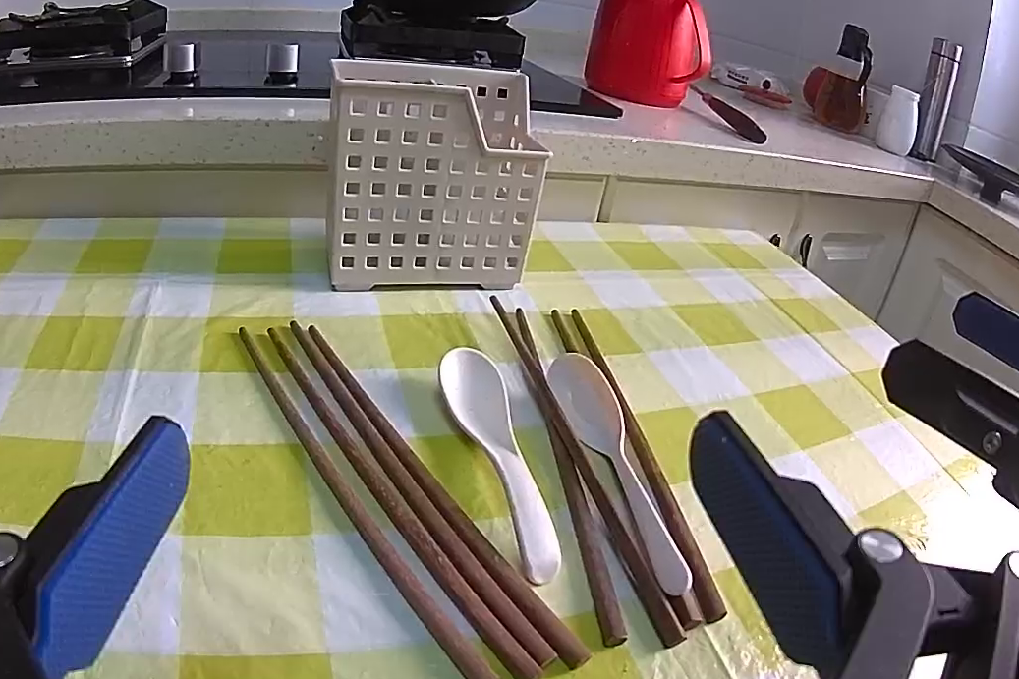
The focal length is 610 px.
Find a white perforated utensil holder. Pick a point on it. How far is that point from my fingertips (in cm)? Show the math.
Where the fingertips would meet: pixel (439, 409), depth: about 13.1 cm
White perforated utensil holder: pixel (440, 166), depth: about 39.1 cm
Ahead = object depth - fingertip depth = 39.1 - 13.1 = 26.0 cm
Right of the fingertips: about 0.1 cm
Down from the fingertips: about -9.0 cm
Total distance = sqrt(ahead^2 + right^2 + down^2) = sqrt(26.0^2 + 0.1^2 + (-9.0)^2) = 27.5 cm
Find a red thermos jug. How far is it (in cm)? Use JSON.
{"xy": [648, 41], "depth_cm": 68.1}
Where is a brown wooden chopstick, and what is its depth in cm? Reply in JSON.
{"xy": [407, 583], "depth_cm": 21.6}
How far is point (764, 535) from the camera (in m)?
0.08
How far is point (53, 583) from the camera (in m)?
0.06
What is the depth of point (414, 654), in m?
0.19
